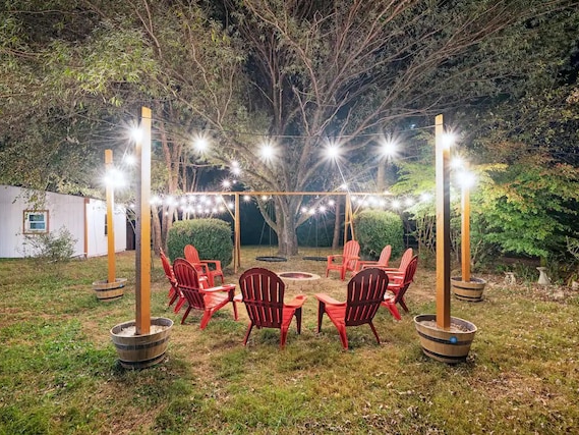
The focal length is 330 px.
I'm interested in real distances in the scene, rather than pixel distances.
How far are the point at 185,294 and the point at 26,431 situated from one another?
2.22 metres

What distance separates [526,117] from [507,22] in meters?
2.22

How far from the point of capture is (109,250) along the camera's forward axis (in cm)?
527

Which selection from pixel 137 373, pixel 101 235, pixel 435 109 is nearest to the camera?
pixel 137 373

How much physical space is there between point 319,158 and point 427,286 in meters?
6.09

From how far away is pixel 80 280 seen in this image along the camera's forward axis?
7.20 m

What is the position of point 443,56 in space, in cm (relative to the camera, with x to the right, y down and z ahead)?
(337, -354, 729)

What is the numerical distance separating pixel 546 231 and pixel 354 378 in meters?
5.61

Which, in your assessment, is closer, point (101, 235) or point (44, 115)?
point (44, 115)

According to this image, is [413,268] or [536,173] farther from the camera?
[536,173]

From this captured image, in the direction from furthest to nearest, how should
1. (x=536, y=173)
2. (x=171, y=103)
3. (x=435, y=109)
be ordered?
(x=435, y=109)
(x=171, y=103)
(x=536, y=173)

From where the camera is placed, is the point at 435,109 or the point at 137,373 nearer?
the point at 137,373

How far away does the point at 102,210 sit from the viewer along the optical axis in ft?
42.1

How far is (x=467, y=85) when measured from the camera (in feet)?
27.4

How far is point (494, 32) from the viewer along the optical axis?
6805 millimetres

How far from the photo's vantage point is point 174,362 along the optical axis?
10.6 ft

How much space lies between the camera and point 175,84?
6.53 metres

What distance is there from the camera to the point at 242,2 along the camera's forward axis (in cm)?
591

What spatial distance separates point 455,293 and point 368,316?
264 cm

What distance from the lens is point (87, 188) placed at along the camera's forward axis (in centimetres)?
1140

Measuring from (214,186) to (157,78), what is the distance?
14027mm

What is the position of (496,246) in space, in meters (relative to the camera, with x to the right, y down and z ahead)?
(5.00, 0.69, 8.07)

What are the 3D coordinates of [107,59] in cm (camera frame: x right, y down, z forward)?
(-258, -222, 451)
